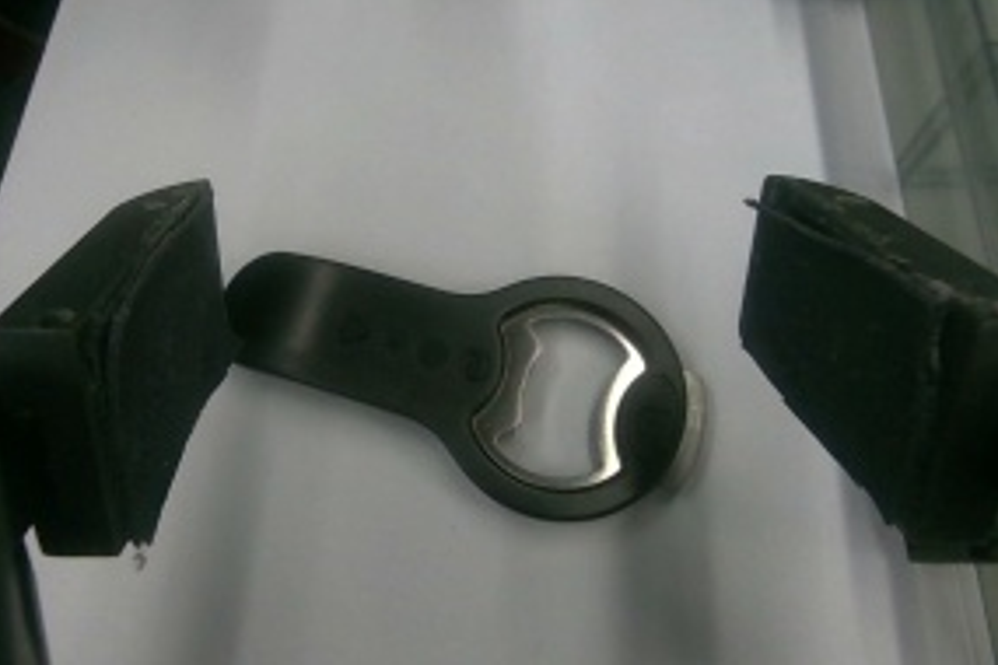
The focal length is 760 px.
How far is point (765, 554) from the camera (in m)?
0.132
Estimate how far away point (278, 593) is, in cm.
14.4
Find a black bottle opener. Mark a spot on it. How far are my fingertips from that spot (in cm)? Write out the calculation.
Where the fingertips would meet: at (489, 289), depth ≈ 11.2 cm
Black bottle opener: at (400, 344), depth ≈ 14.7 cm
Forward = object depth - fingertip depth = 14.7 - 11.2 = 3.5 cm
Right of the fingertips ≈ -1.4 cm
Down from the fingertips ≈ 1.3 cm
Straight-line distance = √(forward² + right² + down²) = √(3.5² + (-1.4)² + 1.3²) = 4.0 cm
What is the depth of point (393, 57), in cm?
19.0
